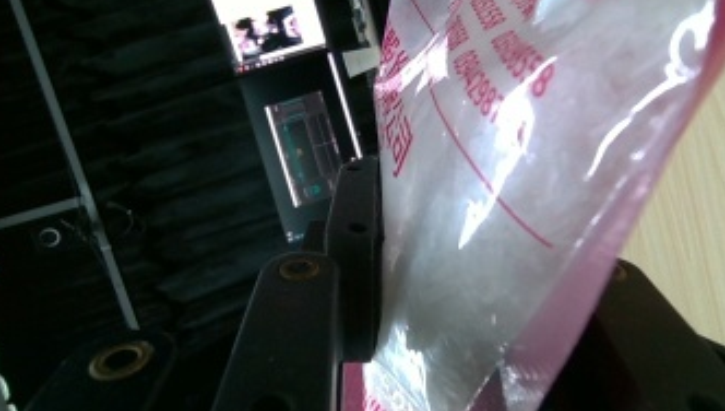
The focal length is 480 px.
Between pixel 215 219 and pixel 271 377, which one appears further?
pixel 215 219

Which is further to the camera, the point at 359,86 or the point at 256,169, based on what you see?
the point at 256,169

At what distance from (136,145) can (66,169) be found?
49.8cm

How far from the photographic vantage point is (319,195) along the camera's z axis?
2.225 meters

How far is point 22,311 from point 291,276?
402.5 cm

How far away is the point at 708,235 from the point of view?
0.312 metres

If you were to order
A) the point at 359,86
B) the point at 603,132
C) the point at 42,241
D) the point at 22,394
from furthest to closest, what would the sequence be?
the point at 22,394, the point at 42,241, the point at 359,86, the point at 603,132

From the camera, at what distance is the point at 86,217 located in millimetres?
3149

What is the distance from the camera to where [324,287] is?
74 millimetres

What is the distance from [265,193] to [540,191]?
3.022 m

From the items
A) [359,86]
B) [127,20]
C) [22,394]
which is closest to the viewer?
[359,86]

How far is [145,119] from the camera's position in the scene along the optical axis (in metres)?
3.027

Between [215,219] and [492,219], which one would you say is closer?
[492,219]

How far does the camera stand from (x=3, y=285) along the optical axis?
330.6 centimetres

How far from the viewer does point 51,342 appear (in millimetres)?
3368

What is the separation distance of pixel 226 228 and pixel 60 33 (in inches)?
61.46

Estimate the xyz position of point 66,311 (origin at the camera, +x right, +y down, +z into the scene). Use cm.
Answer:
(-196.7, 70.7, 330.8)

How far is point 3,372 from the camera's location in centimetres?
344.3

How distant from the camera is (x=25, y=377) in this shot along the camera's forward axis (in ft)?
11.276

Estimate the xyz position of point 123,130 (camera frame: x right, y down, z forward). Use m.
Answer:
(-1.485, -0.472, 3.059)

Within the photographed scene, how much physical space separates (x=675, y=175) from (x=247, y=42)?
6.514 ft

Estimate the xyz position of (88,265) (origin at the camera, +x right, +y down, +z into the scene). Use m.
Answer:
(-1.781, 0.391, 3.223)

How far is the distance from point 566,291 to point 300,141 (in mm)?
2155
